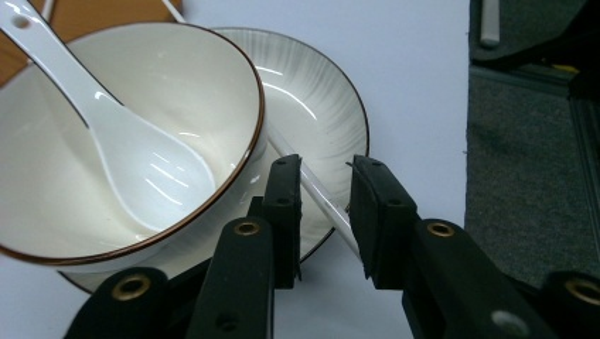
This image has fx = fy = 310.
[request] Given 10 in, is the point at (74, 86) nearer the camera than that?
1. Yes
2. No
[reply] 1
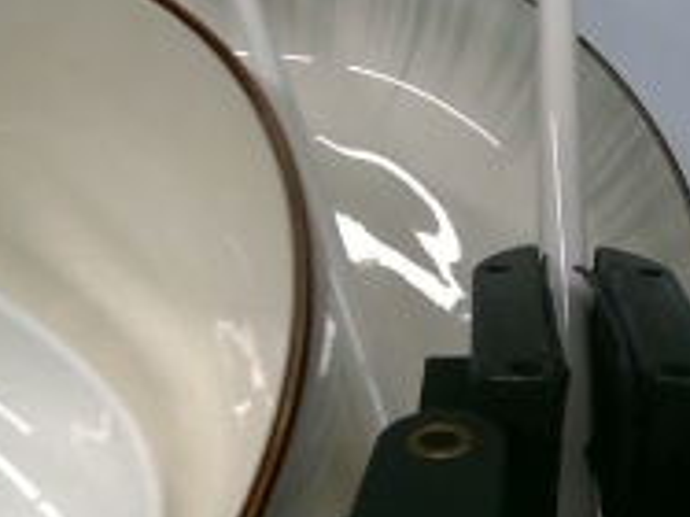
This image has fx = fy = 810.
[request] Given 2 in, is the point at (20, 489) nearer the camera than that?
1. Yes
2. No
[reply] 2
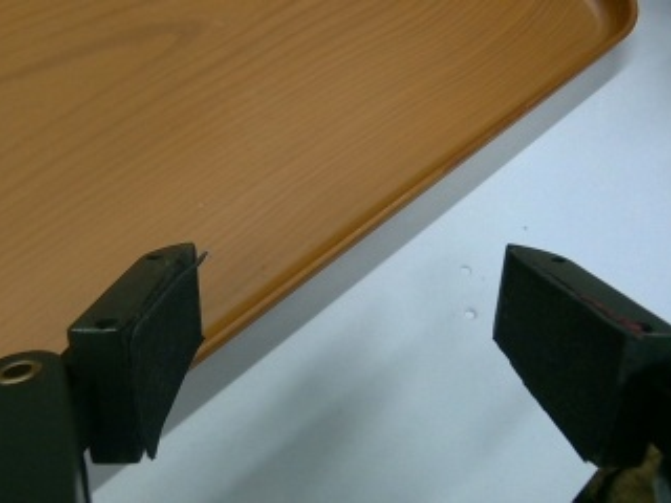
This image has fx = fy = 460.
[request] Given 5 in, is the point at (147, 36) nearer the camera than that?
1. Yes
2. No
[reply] 2
